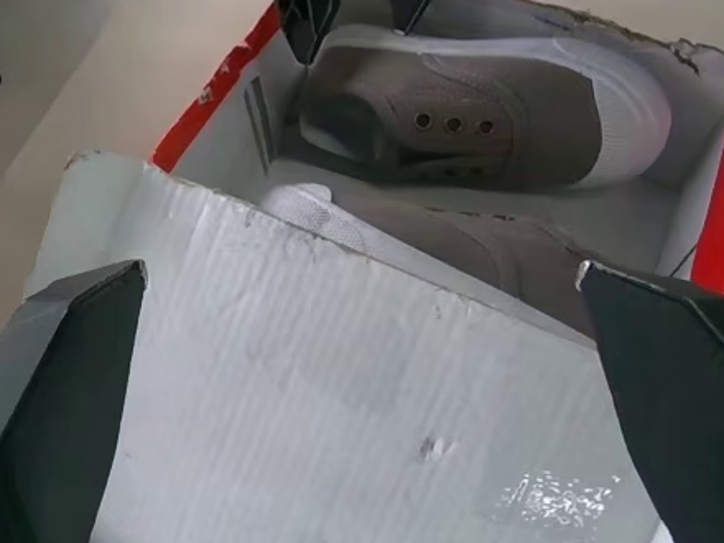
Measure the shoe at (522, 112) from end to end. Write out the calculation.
Physical size: about 15.7 cm
Edges: (296, 99), (669, 122)
Size in the image = sqrt((669 - 296)^2 + (122 - 99)^2) = 374 px
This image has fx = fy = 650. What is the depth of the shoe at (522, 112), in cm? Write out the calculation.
Depth = focal length * physical size / size in the image = 650 * 15.7 / 374 = 27.3 cm
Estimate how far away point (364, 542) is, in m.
0.20
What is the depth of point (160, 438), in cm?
22.1
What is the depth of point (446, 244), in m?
0.23
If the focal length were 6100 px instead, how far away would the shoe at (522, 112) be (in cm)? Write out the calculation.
Depth = focal length * physical size / size in the image = 6100 * 15.7 / 374 = 256.1 cm
